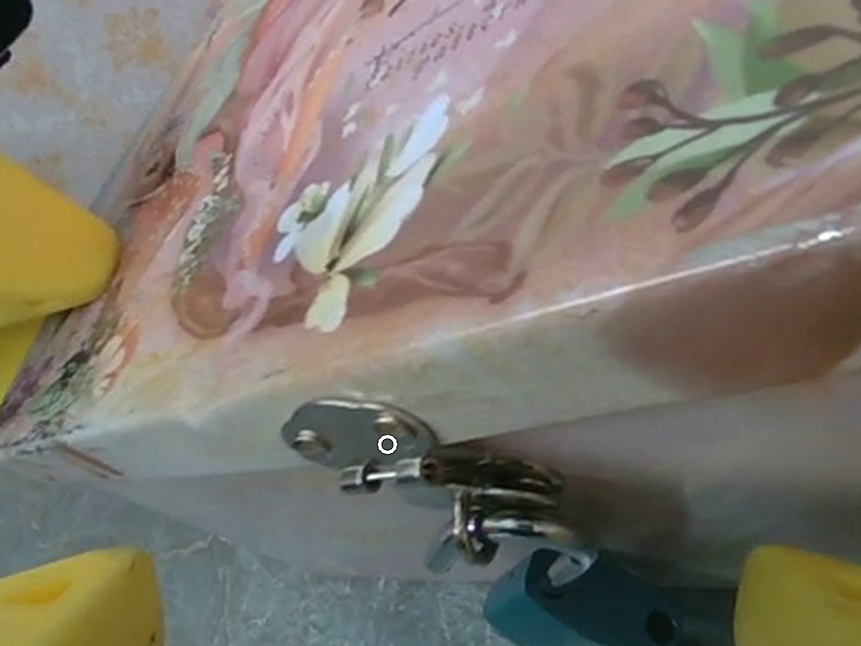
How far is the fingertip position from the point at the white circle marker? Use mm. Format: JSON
{"value_mm": 17}
